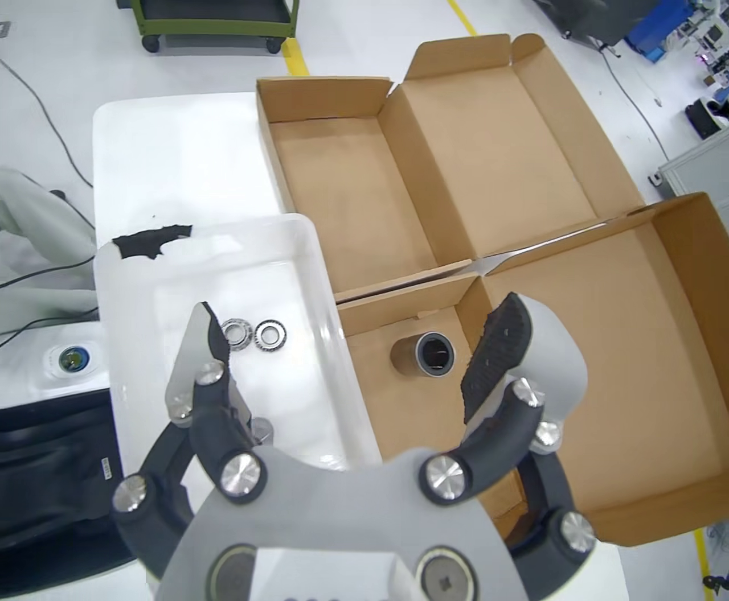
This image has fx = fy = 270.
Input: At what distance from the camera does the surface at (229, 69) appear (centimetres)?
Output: 113.9cm.
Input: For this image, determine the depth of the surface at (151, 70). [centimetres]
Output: 104.5cm.
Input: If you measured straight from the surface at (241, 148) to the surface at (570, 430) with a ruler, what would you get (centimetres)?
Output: 56.4cm.
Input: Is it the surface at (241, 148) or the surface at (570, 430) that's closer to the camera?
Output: The surface at (570, 430).
